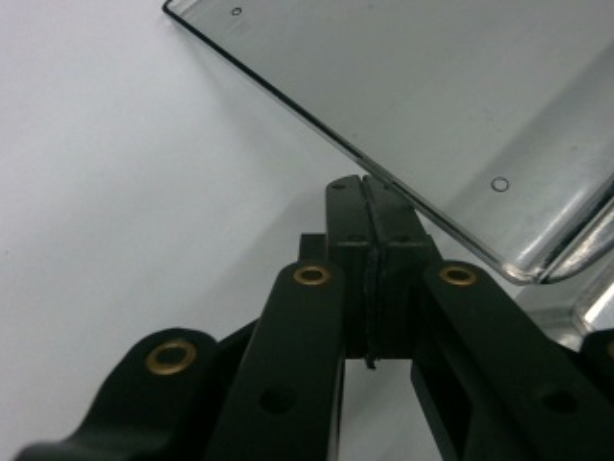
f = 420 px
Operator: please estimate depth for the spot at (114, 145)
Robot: Looks like 5 in.
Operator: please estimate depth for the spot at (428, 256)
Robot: Looks like 3 in.
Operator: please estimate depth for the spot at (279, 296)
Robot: Looks like 3 in.
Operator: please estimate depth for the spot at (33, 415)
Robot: Looks like 4 in.
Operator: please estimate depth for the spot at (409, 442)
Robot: Looks like 4 in.
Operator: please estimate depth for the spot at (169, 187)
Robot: Looks like 5 in.
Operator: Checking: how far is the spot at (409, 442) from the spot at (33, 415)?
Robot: Close to 4 in.
